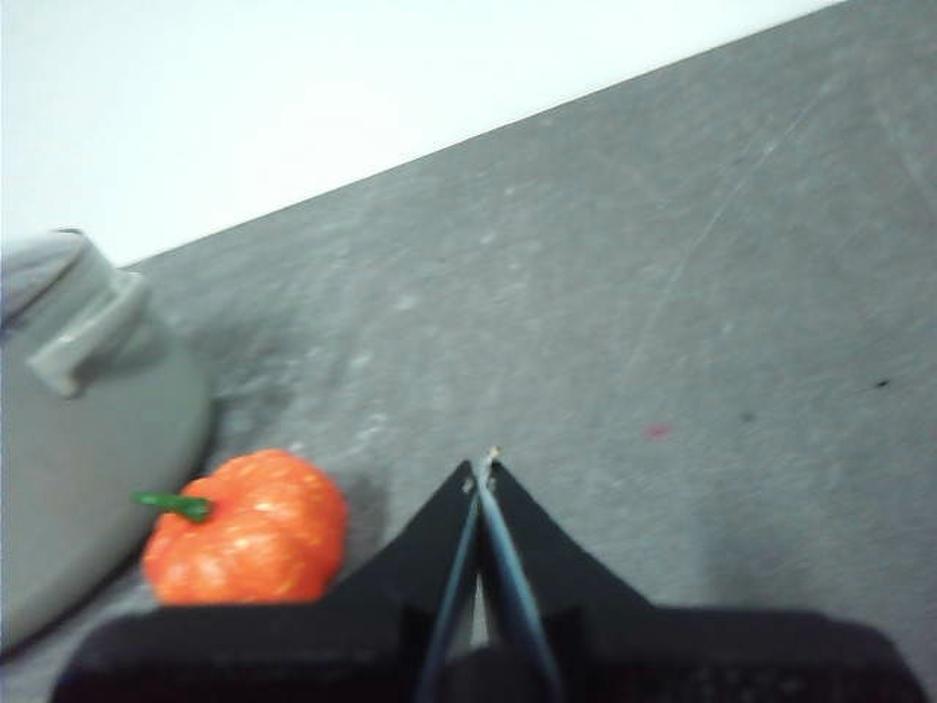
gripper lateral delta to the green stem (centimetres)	11.8 left
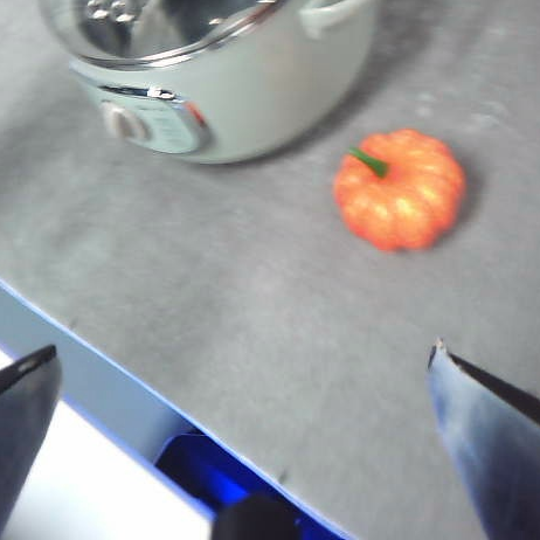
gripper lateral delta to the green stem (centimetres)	8.8 right
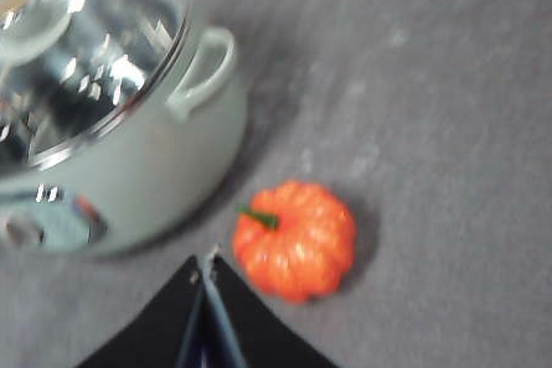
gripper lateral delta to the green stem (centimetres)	4.5 right
